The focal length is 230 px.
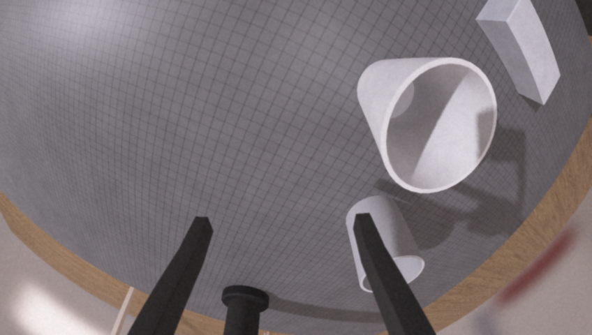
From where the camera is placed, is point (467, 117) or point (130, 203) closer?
point (467, 117)

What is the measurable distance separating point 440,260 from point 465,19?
0.385 meters

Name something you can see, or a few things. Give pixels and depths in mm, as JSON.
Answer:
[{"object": "block", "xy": [517, 47], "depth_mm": 120}, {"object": "mug", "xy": [390, 236], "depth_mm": 201}, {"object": "cup", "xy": [428, 118], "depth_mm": 168}]

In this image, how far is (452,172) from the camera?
13.1 cm

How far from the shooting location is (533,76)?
127 millimetres

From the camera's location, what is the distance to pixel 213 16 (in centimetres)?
15.6

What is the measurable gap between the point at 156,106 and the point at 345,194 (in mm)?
224

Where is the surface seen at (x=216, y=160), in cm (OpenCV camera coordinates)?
(-8.3, -0.8, 22.9)

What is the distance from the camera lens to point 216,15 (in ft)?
0.510

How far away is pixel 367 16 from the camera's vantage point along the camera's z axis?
15.7cm

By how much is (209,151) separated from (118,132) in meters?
0.120

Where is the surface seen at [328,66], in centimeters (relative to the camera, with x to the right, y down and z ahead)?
(2.8, -8.6, 18.2)

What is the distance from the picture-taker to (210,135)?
214mm

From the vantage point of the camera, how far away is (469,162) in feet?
0.404

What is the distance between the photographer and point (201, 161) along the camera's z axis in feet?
0.752

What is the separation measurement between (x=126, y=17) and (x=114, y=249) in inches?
15.82

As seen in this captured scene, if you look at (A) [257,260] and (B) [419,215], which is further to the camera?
(A) [257,260]

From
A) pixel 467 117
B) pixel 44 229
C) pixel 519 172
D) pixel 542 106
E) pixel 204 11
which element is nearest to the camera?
pixel 467 117
